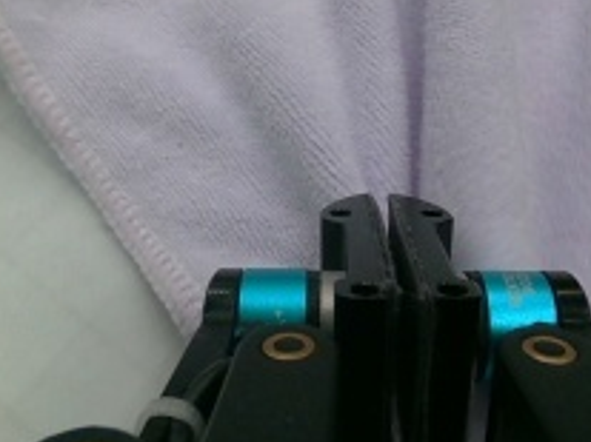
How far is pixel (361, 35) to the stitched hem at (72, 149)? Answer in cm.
6.3 centimeters
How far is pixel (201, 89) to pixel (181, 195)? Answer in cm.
2.3 centimeters
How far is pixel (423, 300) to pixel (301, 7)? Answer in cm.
8.0 centimeters
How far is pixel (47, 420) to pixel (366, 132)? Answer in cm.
7.7 centimeters
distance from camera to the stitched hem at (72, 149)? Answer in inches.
4.4 inches
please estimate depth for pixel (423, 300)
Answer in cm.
7.6 centimeters
